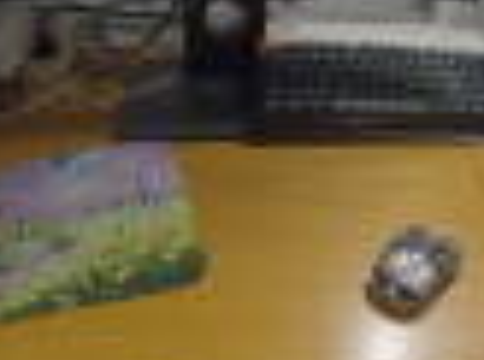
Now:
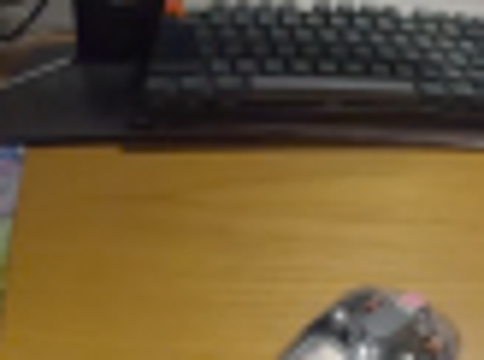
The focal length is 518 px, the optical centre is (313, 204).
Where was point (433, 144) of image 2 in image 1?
[439, 141]
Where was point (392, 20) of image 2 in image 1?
[412, 57]
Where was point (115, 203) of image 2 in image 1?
[252, 181]
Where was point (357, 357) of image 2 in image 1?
[416, 258]
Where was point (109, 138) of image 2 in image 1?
[233, 138]
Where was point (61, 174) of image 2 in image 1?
[206, 162]
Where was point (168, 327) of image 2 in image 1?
[309, 251]
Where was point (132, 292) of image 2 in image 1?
[282, 233]
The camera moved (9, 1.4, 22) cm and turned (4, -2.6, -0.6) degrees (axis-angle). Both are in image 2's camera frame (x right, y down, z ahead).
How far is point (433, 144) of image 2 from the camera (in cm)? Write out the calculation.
In image 1: (439, 141)
Lens distortion: small
With the camera's turn undone = (439, 141) rotated by (-4, 2.6, 0.6) degrees = (464, 178)
Shift in y = 178 − 144 = 34 px
Pixels from centre = 178 − 204 = -26 px
Depth = (focal length × move down − pixels from centre × move ahead) ÷ shift = (518 × 1.4 − (-26) × 22) ÷ 34 = (725.2 − (-572)) ÷ 34 = 1297.2 ÷ 34 = 38.2 cm
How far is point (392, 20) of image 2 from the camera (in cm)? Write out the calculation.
In image 1: (412, 57)
Lens distortion: too large to triangulate
Depth ≈ 42.5 cm
